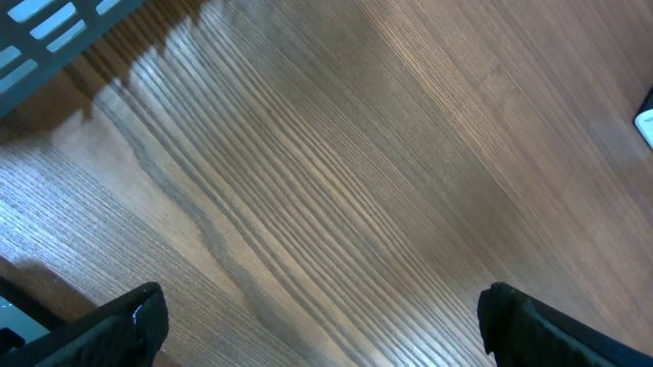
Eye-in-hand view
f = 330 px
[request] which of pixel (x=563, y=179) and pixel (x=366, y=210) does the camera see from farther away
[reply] pixel (x=563, y=179)
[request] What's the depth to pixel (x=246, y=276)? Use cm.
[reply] around 27 cm
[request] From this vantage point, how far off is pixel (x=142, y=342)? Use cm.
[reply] around 8 cm
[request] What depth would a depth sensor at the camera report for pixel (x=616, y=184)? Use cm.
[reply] around 43 cm
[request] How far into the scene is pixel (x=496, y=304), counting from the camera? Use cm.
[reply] around 9 cm
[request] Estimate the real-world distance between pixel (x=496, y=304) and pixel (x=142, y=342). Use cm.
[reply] around 10 cm
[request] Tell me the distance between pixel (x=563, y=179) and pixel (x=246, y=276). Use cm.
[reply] around 39 cm
